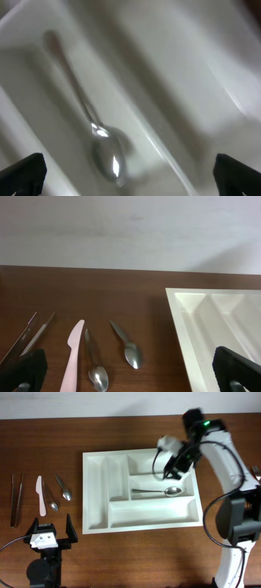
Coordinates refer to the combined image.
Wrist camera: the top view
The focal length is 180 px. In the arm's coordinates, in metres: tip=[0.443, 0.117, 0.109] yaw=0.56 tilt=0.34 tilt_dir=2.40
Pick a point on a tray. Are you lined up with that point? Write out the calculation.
Tray: pixel (4, 120)
Going straight down, the gripper lands at: (137, 117)
Error right in the image ≈ -0.178 m
Error up in the image ≈ -0.010 m
Image right, in the arm's axes = (cos(yaw), sin(yaw)) = (cos(0.56), sin(0.56)) = (0.847, 0.531)
Image up, in the arm's axes = (-sin(yaw), cos(yaw)) = (-0.531, 0.847)
Move = error right × image right + error up × image up = -0.178 × (0.847, 0.531) + (-0.010) × (-0.531, 0.847) = (-0.145, -0.103) m
Goal = tip + move = (0.443, 0.117) + (-0.145, -0.103) = (0.298, 0.014) m
Distance to move = √((-0.145)² + (-0.103)²) = 0.178 m
Lined up (within 0.02 m)? 0.178 ≥ 0.02, so no
